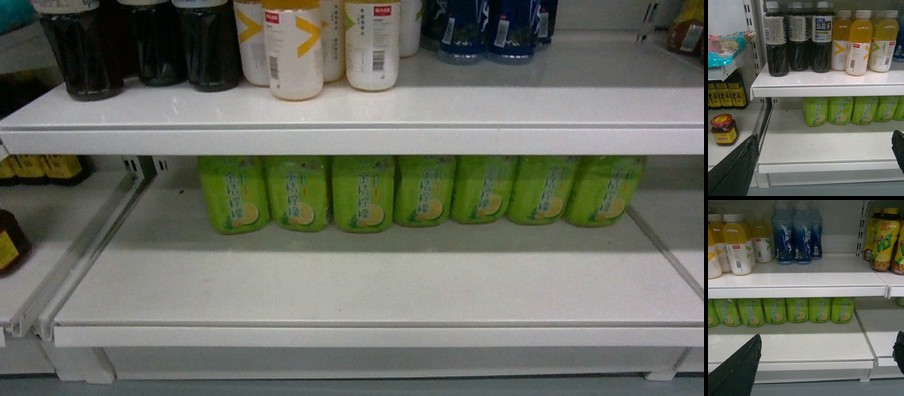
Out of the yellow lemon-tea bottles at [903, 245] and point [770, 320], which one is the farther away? That's point [770, 320].
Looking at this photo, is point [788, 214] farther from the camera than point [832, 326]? No
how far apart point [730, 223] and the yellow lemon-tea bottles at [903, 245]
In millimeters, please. 554 mm
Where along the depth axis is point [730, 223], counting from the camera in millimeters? It's roughly 508 mm from the lens.
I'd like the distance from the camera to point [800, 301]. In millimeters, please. Roughly 695 mm.
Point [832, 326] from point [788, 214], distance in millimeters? Roughly 491 mm in a straight line.
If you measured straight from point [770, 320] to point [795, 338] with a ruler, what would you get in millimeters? 143 mm or so.
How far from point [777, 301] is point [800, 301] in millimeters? 99 mm
